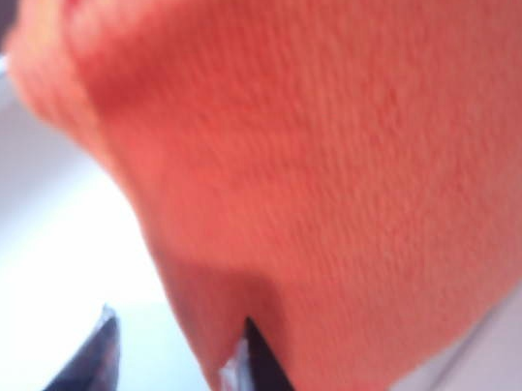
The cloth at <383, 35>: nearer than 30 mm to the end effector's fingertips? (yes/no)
No.

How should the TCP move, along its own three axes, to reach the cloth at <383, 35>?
38 mm to the right, 61 mm up, 15 mm forward.

